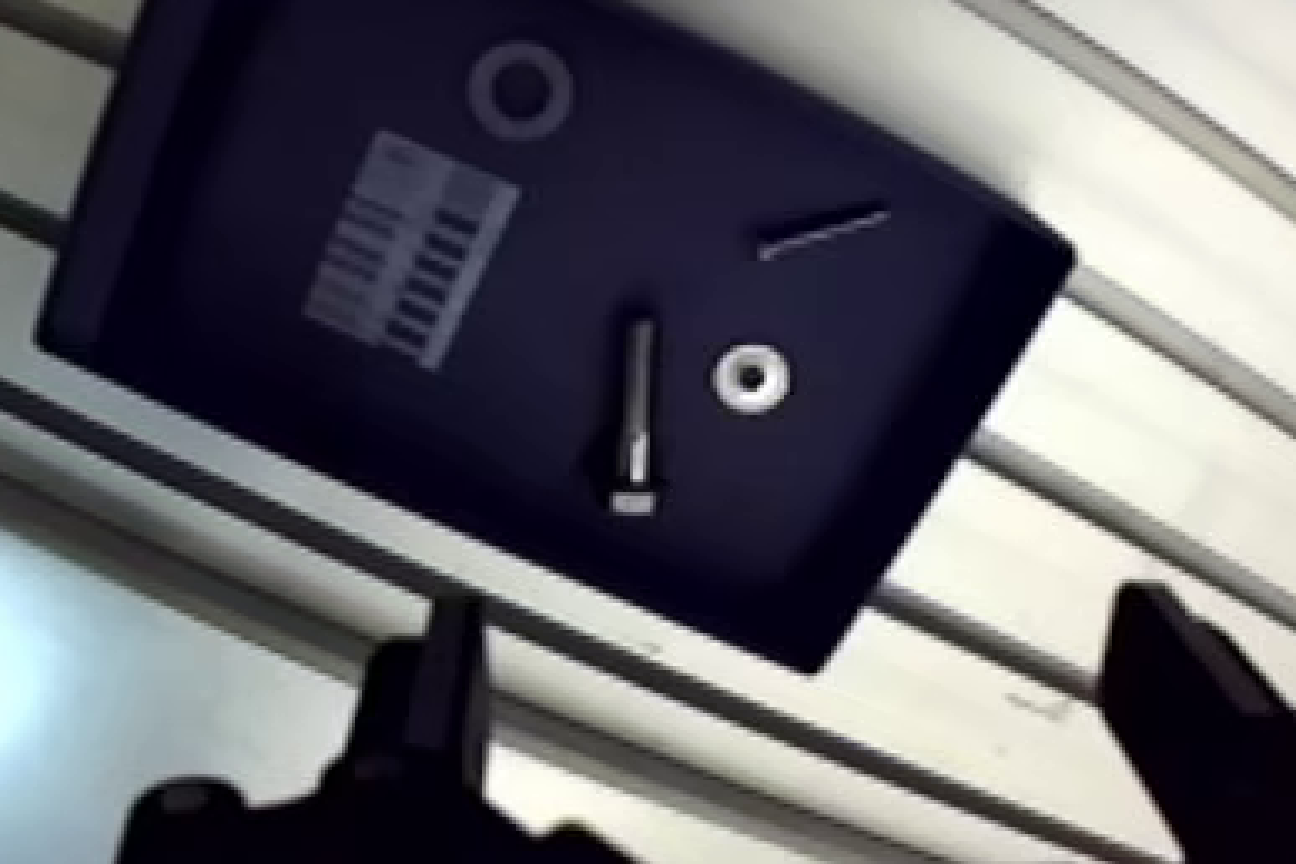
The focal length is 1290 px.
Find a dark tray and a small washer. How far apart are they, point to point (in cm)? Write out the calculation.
Dark tray: at (289, 128), depth ≈ 28.6 cm
Small washer: at (524, 108), depth ≈ 28.3 cm
Offset across the image ≈ 5.5 cm
Depth offset = 28.6 − 28.3 = 0.3 cm
Straight-line distance = √(offset across the image² + depth offset²) = √(5.5² + 0.3²) = 5.5 cm
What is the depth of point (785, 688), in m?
0.36
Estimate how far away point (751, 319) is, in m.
0.30
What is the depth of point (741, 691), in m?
0.36
